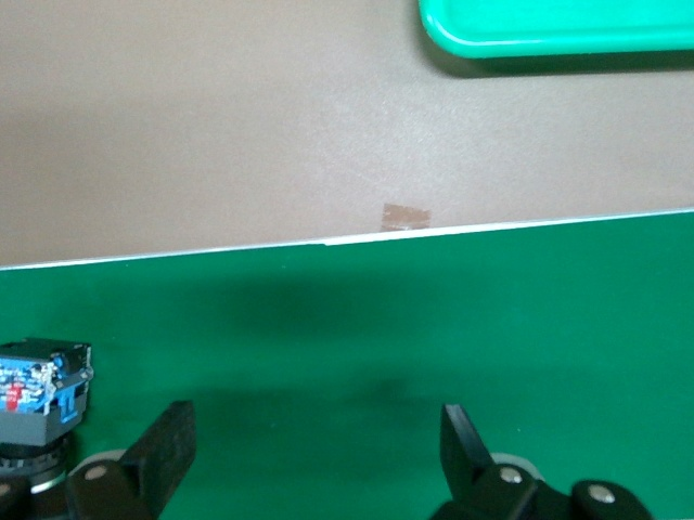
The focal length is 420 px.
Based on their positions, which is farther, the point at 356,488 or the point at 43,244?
the point at 43,244

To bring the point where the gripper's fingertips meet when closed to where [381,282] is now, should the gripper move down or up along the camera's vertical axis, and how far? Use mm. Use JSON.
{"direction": "up", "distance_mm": 50}

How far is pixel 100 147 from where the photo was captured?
0.863 feet

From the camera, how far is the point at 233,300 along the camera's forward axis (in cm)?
19.8

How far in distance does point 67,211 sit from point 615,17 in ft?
1.165

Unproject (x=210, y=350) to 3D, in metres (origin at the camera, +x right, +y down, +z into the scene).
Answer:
(-0.067, 0.043, 0.201)

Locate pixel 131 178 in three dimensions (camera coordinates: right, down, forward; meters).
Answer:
(-0.138, -0.053, 0.265)

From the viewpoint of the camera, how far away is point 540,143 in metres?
0.253

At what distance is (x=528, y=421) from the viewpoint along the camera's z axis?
19.9 centimetres

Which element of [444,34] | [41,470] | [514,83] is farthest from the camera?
[514,83]

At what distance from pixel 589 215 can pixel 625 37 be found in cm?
9.7

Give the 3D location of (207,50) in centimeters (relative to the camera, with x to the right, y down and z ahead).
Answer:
(-8.7, -12.9, 25.4)

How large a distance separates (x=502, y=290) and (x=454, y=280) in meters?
0.022

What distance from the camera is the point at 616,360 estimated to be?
194 millimetres

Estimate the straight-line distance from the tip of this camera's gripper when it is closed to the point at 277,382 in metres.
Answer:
0.045

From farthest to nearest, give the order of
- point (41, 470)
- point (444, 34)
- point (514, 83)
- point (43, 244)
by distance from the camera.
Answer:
1. point (43, 244)
2. point (514, 83)
3. point (444, 34)
4. point (41, 470)

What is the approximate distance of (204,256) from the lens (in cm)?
19.6

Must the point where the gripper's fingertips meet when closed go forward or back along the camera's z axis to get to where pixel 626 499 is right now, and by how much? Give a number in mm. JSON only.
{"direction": "back", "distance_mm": 70}

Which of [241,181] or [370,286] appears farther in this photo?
[241,181]

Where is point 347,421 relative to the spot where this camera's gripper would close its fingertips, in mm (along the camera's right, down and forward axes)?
(10, 18, 39)

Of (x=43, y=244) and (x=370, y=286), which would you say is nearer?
(x=370, y=286)

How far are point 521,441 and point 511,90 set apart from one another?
0.196 m

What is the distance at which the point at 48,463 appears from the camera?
19.2 centimetres

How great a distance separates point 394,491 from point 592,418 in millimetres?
101

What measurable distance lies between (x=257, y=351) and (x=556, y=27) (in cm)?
24.8

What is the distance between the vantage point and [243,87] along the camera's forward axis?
25.6 centimetres

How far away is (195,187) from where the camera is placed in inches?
10.39
